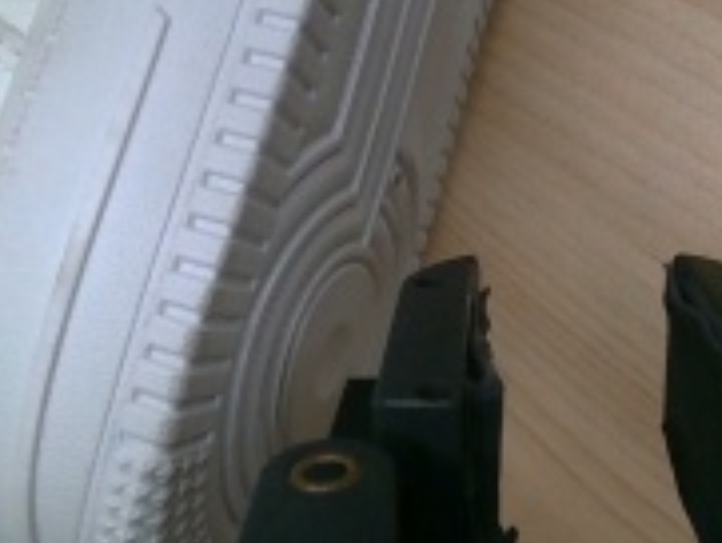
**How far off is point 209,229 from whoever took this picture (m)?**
I'd say 0.106 meters.

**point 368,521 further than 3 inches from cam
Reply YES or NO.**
NO.

